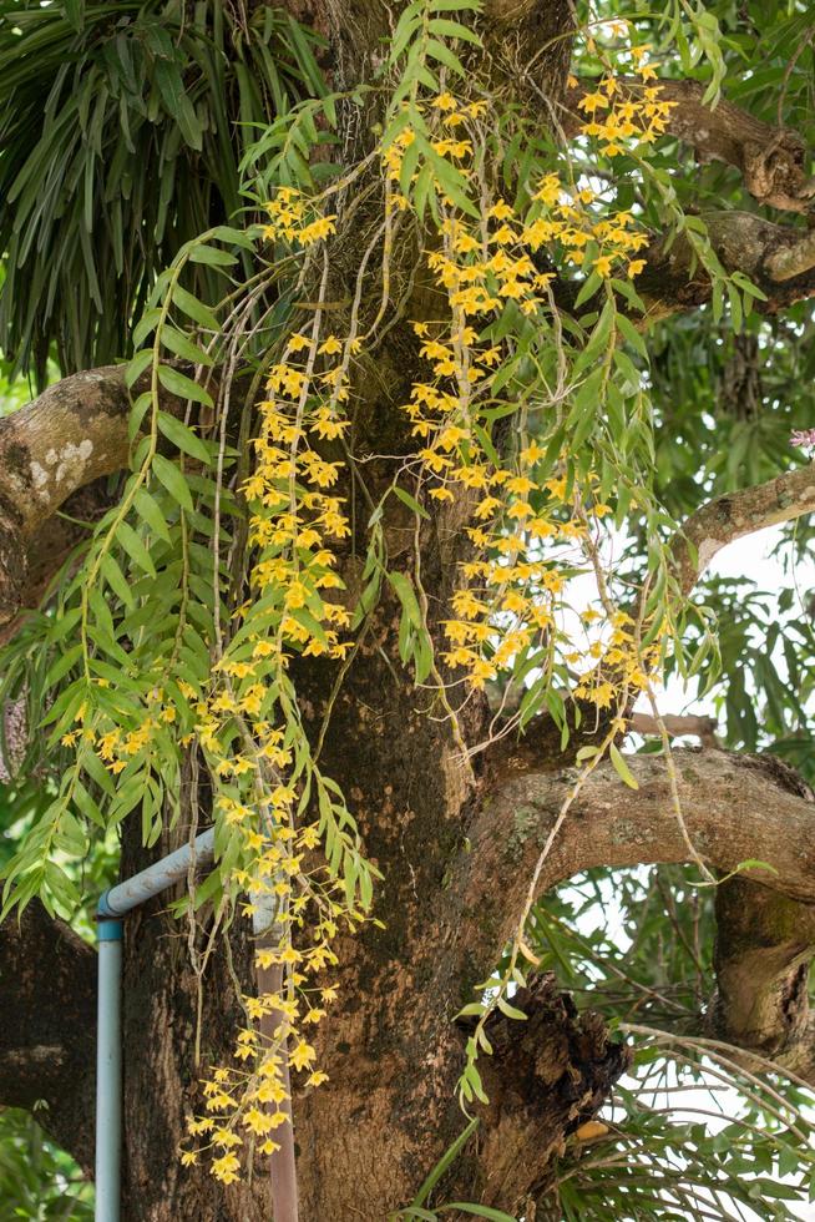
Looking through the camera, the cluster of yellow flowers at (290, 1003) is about 2.50 meters away.
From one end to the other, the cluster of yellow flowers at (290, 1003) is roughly 0.45 meters.
